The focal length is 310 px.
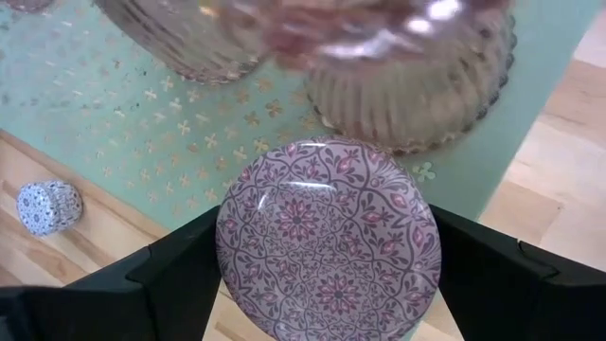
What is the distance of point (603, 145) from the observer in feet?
0.65

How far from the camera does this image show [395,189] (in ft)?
0.25

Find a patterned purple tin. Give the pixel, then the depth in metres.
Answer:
(326,240), 0.080 metres

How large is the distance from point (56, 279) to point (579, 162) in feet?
1.90

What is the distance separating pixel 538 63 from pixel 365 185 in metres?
0.07

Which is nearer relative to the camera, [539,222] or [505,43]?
[505,43]

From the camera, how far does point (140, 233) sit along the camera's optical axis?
1.138ft

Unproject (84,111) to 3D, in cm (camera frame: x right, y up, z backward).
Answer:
(-11.6, 3.1, -16.3)

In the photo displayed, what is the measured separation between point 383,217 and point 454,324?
22.5 cm

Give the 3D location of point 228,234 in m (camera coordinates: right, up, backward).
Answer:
(-0.020, -0.018, -0.085)

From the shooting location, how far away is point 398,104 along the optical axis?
0.343 feet

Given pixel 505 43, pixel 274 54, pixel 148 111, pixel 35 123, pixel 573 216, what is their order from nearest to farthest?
pixel 505 43 → pixel 274 54 → pixel 148 111 → pixel 35 123 → pixel 573 216

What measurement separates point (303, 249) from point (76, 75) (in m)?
0.16

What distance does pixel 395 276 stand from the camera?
0.08 meters

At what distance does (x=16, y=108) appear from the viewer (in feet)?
0.59

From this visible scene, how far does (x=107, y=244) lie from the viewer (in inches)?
14.51

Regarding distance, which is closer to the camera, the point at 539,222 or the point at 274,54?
the point at 274,54

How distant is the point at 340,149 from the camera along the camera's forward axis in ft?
0.26
